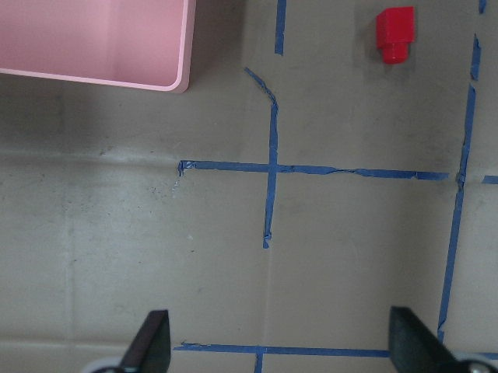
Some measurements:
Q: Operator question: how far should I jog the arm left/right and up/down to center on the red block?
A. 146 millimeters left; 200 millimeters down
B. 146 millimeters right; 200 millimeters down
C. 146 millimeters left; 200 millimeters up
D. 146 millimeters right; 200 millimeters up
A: D
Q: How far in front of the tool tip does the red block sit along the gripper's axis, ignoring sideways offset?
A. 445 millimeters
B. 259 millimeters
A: B
